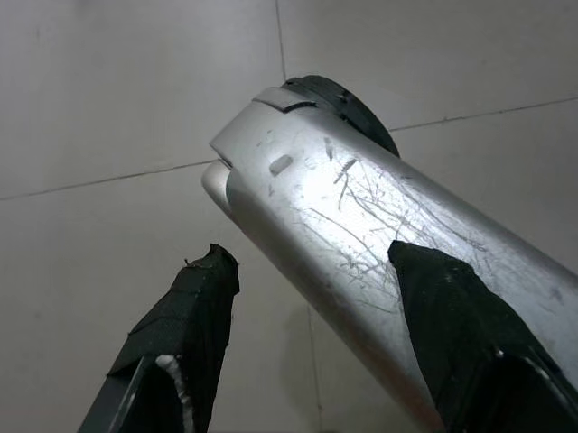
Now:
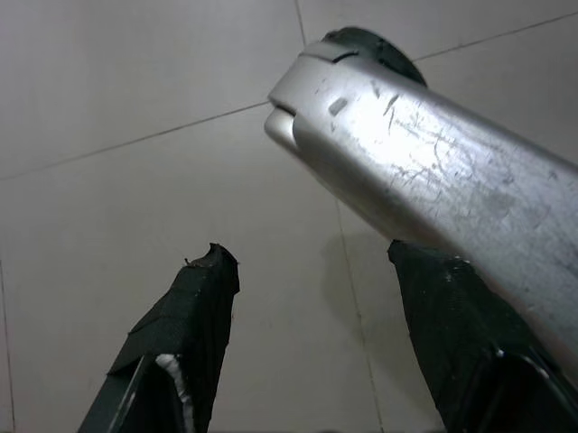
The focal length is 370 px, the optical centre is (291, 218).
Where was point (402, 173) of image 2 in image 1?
moved
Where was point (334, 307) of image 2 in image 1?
[292, 392]
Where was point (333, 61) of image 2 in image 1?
moved
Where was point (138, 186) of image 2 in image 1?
[91, 231]
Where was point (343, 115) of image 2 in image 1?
moved
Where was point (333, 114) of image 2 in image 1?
moved
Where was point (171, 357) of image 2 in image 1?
on the gripper
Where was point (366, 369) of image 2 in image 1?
out of view
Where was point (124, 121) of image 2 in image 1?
[87, 160]
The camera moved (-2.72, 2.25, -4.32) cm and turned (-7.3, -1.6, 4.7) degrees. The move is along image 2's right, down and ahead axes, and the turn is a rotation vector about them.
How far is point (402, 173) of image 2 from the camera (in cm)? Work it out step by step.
Same point in image 1: it moved, so can't triangulate
Estimated depth ≈ 12.9 cm
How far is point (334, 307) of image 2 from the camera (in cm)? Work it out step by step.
Same point in image 1: (292, 392)
Lens distortion: small
Without the rotation = (292, 392) rotated by (7.3, 1.6, -4.7) degrees = (314, 337)
Shift in y = 337 - 307 = 30 px
Pixels from centre = 337 - 218 = 119 px
Depth = (focal length × move down - pixels from centre × move ahead) / shift = (370 × 2.25 - 119 × (-4.32)) / 30 = (832.5 - (-514.08)) / 30 = 1346.58 / 30 = 44.9 cm
